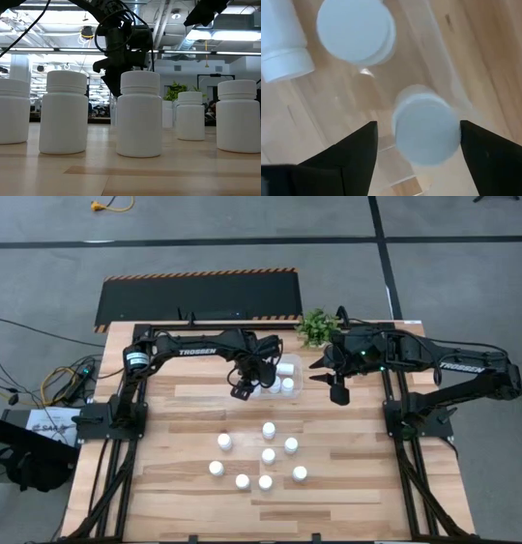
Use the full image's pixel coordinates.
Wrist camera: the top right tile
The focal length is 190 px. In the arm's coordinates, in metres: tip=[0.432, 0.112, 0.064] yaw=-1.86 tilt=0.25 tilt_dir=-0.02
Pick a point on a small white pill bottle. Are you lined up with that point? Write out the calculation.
Small white pill bottle: at (426, 129)
Going straight down, the gripper lands at: (420, 129)
Error right in the picture ≈ 0.004 m
Error up in the picture ≈ 0.001 m
Picture right, in the arm's axes = (cos(yaw), sin(yaw)) = (cos(-1.86), sin(-1.86)) = (-0.285, -0.958)
Picture up, in the arm's axes = (-sin(yaw), cos(yaw)) = (0.958, -0.285)
Move = error right × picture right + error up × picture up = 0.004 × (-0.285, -0.958) + 0.001 × (0.958, -0.285) = (0.000, -0.004) m
Target = tip + move = (0.432, 0.112) + (0.000, -0.004) = (0.432, 0.108) m
Distance to move = √(0.000² + (-0.004)²) = 0.004 m
Lined up (within 0.02 m)? 0.004 < 0.02, so yes
